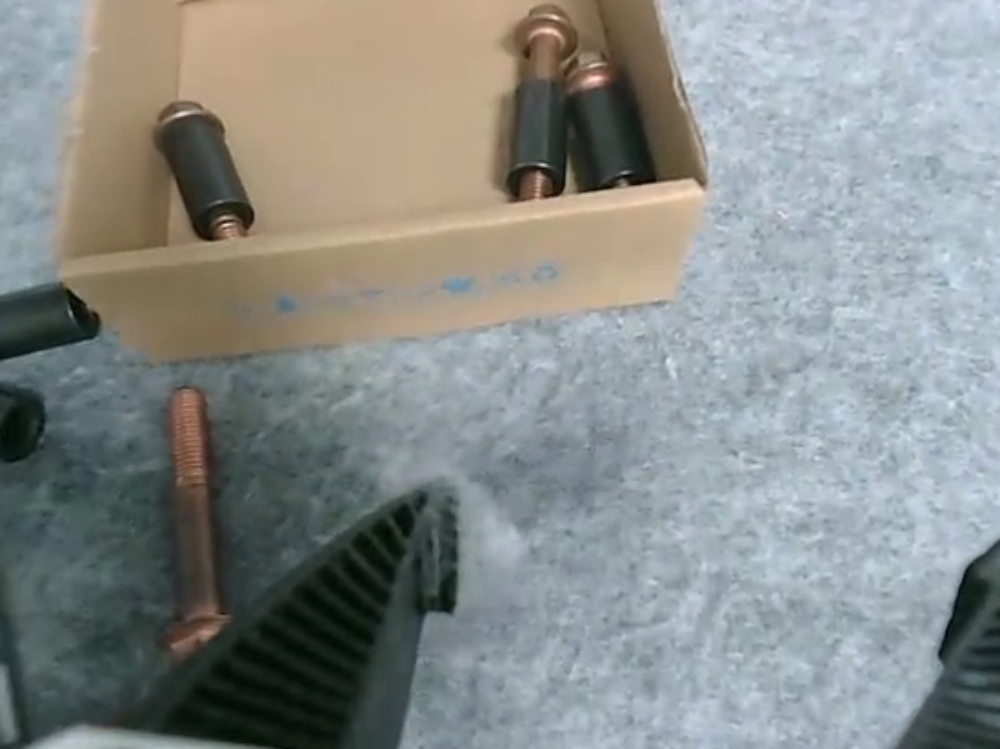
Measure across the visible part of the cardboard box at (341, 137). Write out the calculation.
Physical size ~ 15.9 cm
Edges: (68, 137), (699, 137)
Size in pixels = 699 - 68 = 631 px
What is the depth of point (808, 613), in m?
0.199
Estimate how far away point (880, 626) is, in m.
0.197
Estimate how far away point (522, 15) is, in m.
0.290
